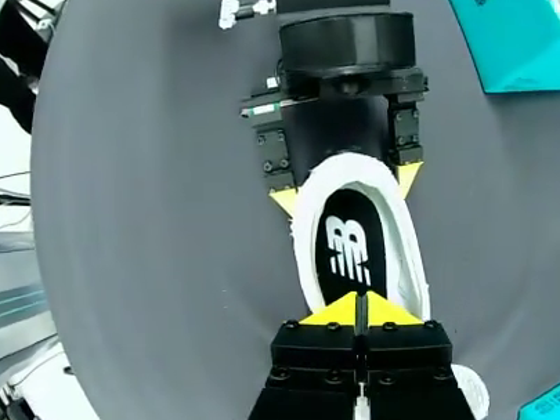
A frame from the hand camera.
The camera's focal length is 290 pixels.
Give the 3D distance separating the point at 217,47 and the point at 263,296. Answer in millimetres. About 265 mm.
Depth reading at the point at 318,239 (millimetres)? About 222 mm.
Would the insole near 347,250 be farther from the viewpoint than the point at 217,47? No.
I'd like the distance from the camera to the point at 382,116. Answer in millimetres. About 251 mm.
